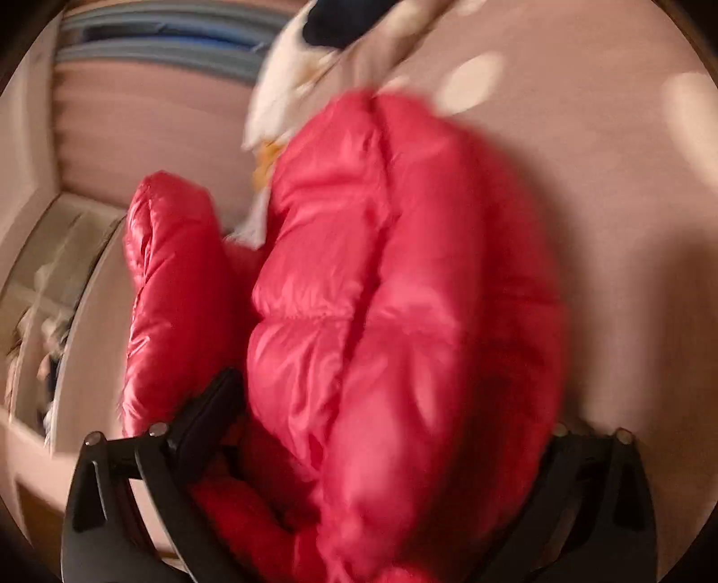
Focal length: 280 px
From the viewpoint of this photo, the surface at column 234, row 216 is 167 centimeters away.
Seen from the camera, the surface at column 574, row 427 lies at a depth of 7 centimeters.
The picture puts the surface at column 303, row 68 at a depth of 48 centimeters.
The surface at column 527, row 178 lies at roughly 12 centimeters from the camera.
